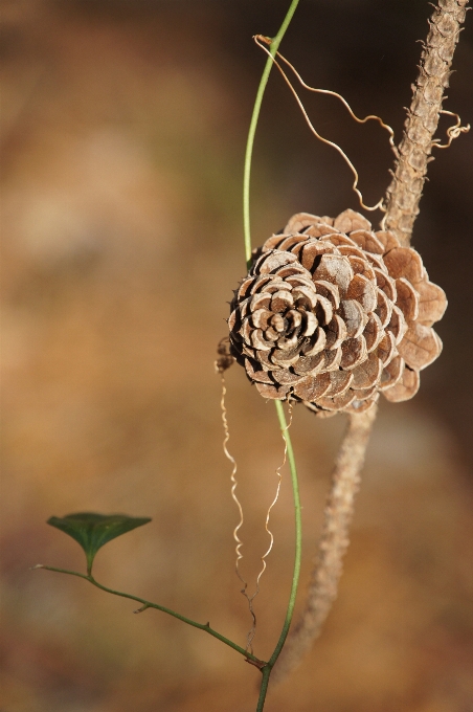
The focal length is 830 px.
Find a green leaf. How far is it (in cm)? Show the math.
Position in the image: (95, 530)
Endpoints: (48, 524), (150, 520)
Size in pixels = sqrt((150 - 48)^2 + (524 - 520)^2) = 102 px
True size: about 3.0 cm
Depth = focal length * true size / size in pixels = 830 * 3.0 / 102 = 24.4 cm
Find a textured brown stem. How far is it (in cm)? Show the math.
Position in the image: (330, 542)
Endpoints: (279, 681), (372, 408)
Size in pixels = sqrt((372 - 279)^2 + (681 - 408)^2) = 288 px
True size: about 9.4 cm
Depth = focal length * true size / size in pixels = 830 * 9.4 / 288 = 27.1 cm
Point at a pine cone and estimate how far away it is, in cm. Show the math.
Position in the image: (335, 316)
Endpoints: (232, 310), (435, 320)
Size in pixels = sqrt((435 - 232)^2 + (320 - 310)^2) = 203 px
True size: about 5.0 cm
Depth = focal length * true size / size in pixels = 830 * 5.0 / 203 = 20.4 cm
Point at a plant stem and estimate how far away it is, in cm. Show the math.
Position in the image: (296, 558)
Endpoints: (261, 711), (282, 403)
Size in pixels = sqrt((282 - 261)^2 + (711 - 403)^2) = 309 px
True size: about 8.0 cm
Depth = focal length * true size / size in pixels = 830 * 8.0 / 309 = 21.5 cm
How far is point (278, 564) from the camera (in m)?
0.37
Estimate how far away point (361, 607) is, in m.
0.35
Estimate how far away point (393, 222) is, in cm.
23.0
